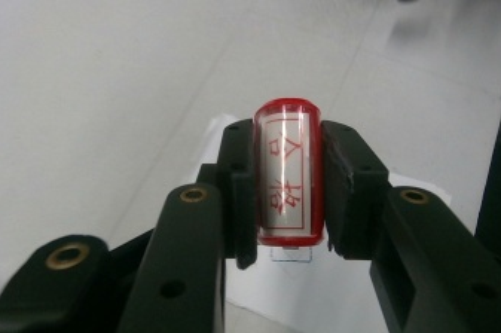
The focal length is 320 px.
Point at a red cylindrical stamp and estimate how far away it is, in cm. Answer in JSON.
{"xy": [287, 130], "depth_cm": 10.4}
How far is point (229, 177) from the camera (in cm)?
8.4
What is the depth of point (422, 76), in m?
0.233
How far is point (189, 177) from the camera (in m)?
0.208
